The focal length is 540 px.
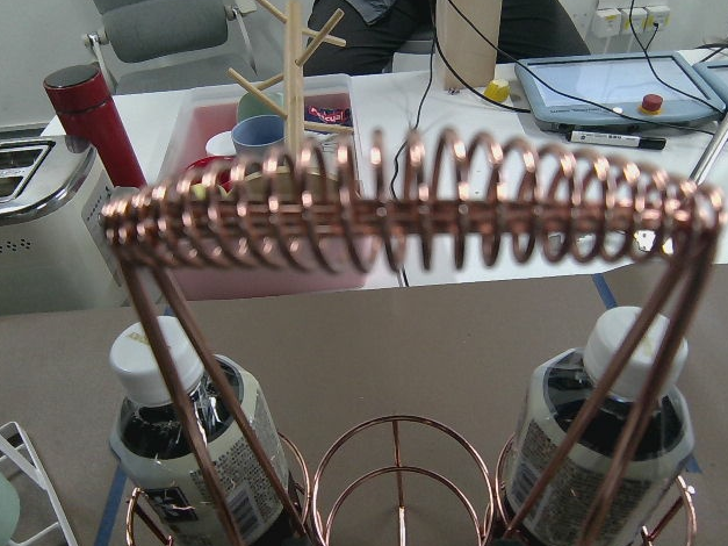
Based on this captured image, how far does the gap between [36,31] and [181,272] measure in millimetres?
2050

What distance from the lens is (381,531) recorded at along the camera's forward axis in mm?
351

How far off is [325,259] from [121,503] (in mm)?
373

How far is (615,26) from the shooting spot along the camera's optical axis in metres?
2.188

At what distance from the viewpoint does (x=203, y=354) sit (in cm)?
13.0

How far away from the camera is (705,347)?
0.437 meters

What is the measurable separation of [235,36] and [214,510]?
2.146 meters

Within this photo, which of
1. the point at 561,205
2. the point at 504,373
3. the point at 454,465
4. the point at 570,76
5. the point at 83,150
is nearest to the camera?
the point at 561,205

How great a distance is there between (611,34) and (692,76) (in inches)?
59.55

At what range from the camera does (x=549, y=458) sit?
0.684ft

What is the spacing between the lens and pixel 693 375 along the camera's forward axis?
0.420 meters

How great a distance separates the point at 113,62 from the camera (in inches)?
78.36

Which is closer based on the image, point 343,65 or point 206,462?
point 206,462

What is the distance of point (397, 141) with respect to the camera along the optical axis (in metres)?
0.889

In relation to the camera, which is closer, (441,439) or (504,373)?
(441,439)

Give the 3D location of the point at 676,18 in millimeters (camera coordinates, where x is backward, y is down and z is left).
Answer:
(-2253, -1067, -1307)

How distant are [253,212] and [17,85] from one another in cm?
267.1

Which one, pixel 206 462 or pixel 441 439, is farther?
pixel 441 439

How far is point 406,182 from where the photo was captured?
0.256 ft

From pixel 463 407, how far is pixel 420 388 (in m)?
0.036

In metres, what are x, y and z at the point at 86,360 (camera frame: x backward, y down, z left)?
(-0.468, 0.076, 0.241)

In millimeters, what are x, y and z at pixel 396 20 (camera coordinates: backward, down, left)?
(-1195, -558, -72)

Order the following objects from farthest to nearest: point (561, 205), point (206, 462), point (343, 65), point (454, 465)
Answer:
1. point (343, 65)
2. point (454, 465)
3. point (206, 462)
4. point (561, 205)
